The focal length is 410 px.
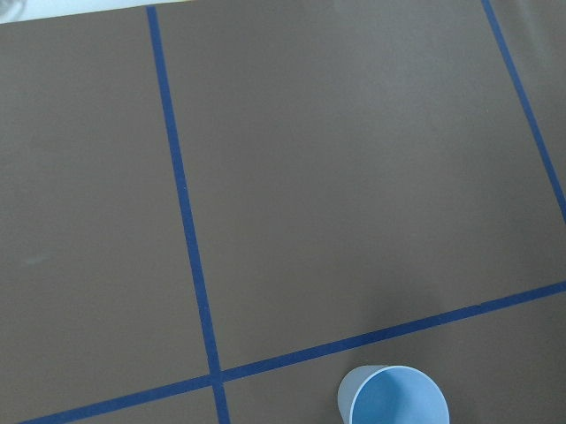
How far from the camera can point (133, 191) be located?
0.409 metres

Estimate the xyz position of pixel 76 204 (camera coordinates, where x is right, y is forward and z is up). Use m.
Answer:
(-0.202, 0.400, 0.009)

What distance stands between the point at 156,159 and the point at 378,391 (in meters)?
0.315

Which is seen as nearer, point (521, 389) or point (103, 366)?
point (103, 366)

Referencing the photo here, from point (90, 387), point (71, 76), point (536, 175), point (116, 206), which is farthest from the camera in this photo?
point (536, 175)

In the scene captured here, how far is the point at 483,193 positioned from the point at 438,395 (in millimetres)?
224

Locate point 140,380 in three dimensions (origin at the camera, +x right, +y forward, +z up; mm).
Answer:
(-129, 370, -151)

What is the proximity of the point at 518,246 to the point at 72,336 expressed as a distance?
1.493 feet

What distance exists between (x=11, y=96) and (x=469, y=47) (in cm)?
51.2

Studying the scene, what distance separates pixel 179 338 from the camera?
1.254 ft

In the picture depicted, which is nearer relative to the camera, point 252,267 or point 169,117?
point 252,267

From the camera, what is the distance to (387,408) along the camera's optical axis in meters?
0.386

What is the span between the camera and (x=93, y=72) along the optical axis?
434 mm

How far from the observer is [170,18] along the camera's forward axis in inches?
18.04

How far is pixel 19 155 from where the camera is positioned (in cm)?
40.5

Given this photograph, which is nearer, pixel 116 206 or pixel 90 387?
pixel 90 387

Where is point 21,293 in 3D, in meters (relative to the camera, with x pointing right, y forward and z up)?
(-0.240, 0.376, -0.074)

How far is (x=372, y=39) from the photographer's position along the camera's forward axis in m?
0.480

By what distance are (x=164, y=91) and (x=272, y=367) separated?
30.3cm

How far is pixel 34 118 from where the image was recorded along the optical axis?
415 mm

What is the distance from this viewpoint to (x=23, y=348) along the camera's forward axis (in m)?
0.366

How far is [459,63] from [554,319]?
30.3 centimetres

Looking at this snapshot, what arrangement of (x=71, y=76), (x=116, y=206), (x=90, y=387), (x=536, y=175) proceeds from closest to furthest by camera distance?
(x=90, y=387) < (x=116, y=206) < (x=71, y=76) < (x=536, y=175)
